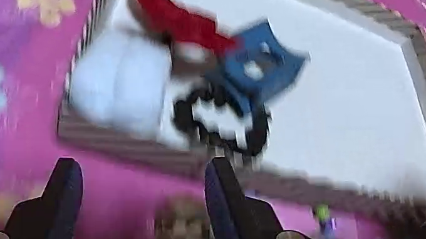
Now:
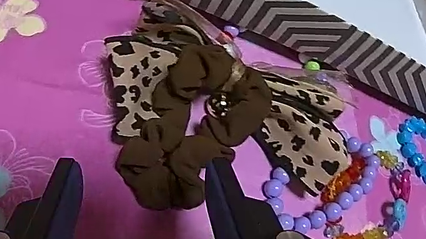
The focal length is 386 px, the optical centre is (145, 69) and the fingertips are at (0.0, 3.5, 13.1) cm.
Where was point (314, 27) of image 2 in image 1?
[326, 191]
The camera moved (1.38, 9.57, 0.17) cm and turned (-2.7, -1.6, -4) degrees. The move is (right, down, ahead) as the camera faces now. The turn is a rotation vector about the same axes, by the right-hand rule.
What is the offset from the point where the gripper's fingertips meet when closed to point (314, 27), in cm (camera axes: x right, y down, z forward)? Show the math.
In image 1: (326, 191)
Lens distortion: too large to triangulate
Depth by eye ≈ 20.1 cm
Right of the camera ≈ 9.5 cm
Down from the camera ≈ -2.3 cm
From the fingertips = (right, down, depth) - fingertips = (9.5, -2.3, 20.1) - (0.0, 3.5, 13.1) = (9.5, -5.8, 7.0) cm
Between the fingers? no
